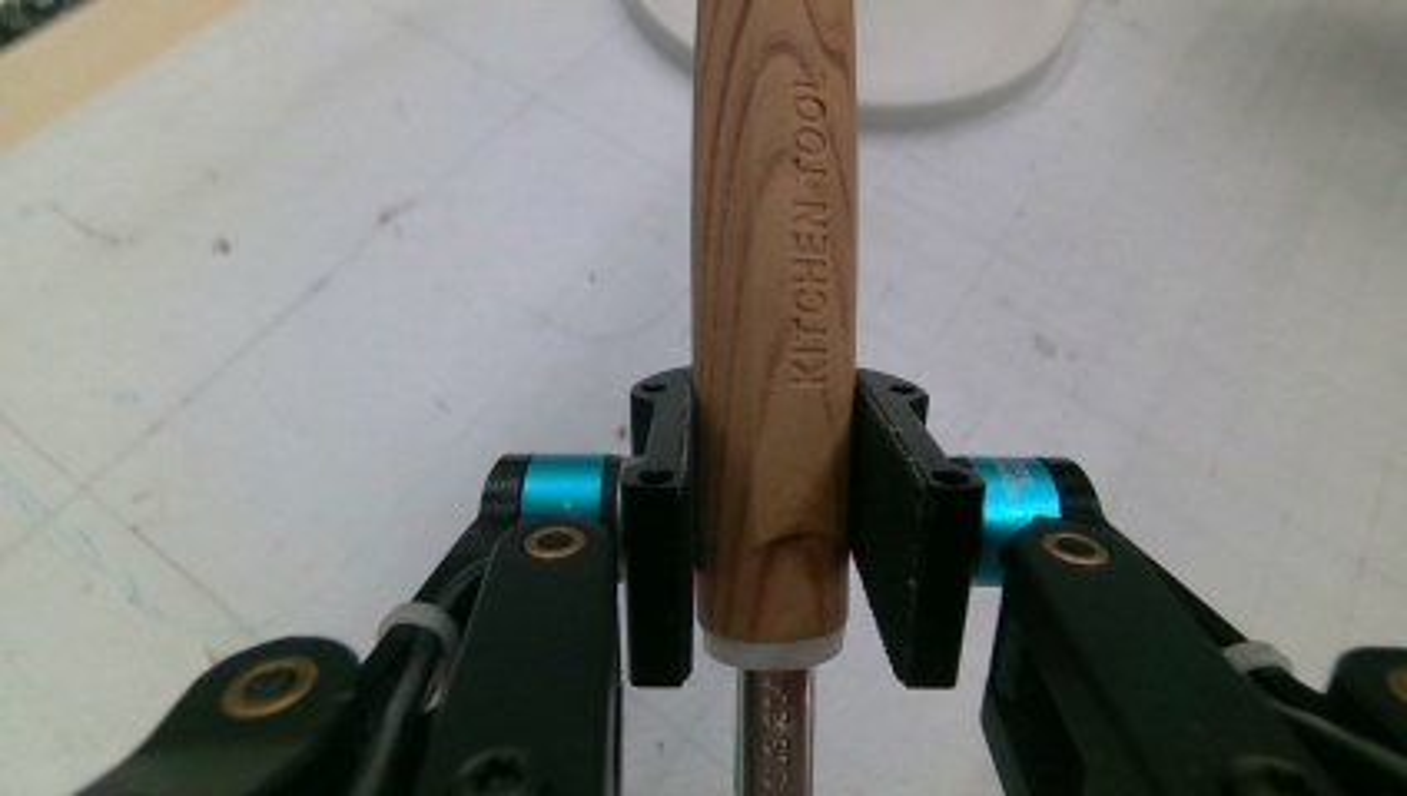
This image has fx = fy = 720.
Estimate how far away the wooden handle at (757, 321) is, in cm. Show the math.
Real span: about 2.0 cm
Opposite edges: (695, 321), (851, 321)
Apparent span = 851 - 695 = 156 px
Depth = focal length * real span / apparent span = 720 * 2.0 / 156 = 9.2 cm
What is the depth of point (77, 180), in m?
0.250
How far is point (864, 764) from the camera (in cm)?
18.6
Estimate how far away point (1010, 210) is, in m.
0.273
